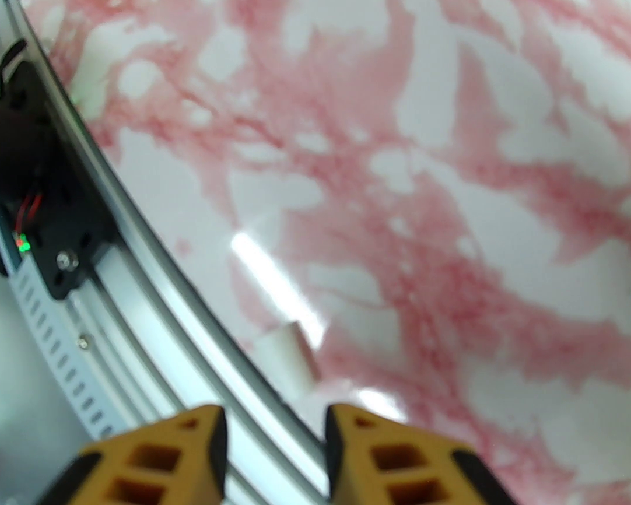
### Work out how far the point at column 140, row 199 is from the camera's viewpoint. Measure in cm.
18.7 cm

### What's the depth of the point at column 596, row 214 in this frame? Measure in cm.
13.1 cm

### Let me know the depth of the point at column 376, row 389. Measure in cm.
15.7 cm

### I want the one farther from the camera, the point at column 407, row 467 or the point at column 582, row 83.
The point at column 582, row 83

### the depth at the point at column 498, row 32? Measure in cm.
14.0 cm

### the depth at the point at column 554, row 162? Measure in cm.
13.6 cm

